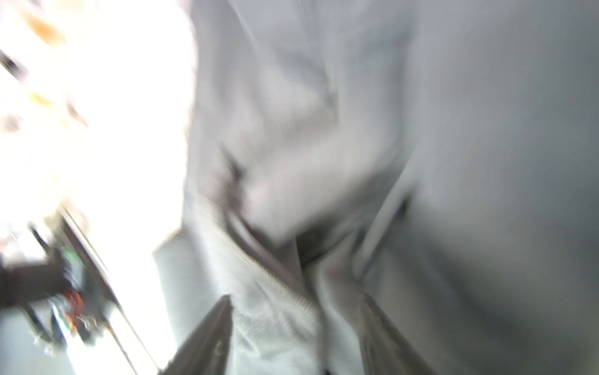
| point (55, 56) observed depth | 16.4 inches. |
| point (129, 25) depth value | 14.8 inches. |
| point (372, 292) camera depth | 6.3 inches. |
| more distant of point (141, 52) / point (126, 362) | Point (141, 52). |
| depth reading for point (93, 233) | 12.7 inches. |
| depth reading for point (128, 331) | 10.2 inches. |
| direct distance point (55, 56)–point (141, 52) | 9.4 inches. |
